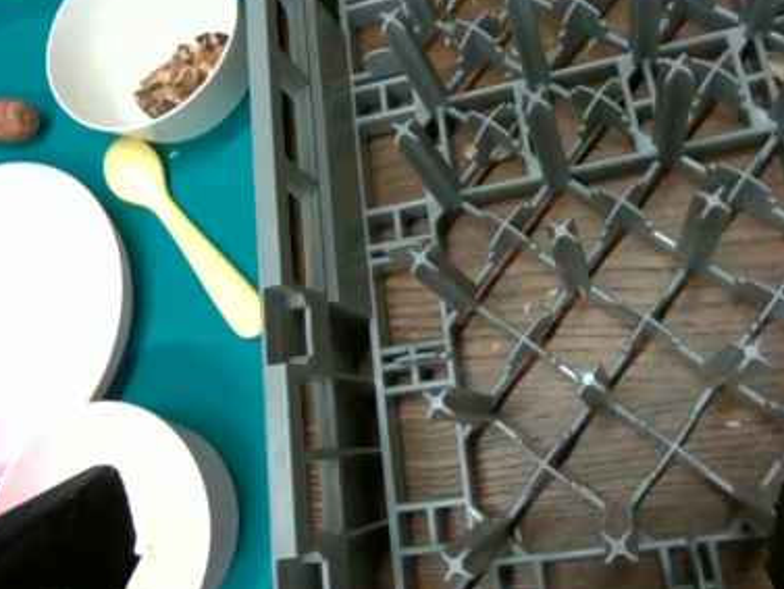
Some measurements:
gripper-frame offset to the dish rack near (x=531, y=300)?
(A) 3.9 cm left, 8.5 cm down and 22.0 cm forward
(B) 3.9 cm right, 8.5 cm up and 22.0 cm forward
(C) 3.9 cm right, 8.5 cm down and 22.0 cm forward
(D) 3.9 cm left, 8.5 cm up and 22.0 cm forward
(C) 3.9 cm right, 8.5 cm down and 22.0 cm forward
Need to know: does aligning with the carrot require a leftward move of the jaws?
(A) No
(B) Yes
(B) Yes
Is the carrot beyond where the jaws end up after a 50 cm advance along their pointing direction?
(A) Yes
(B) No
(B) No
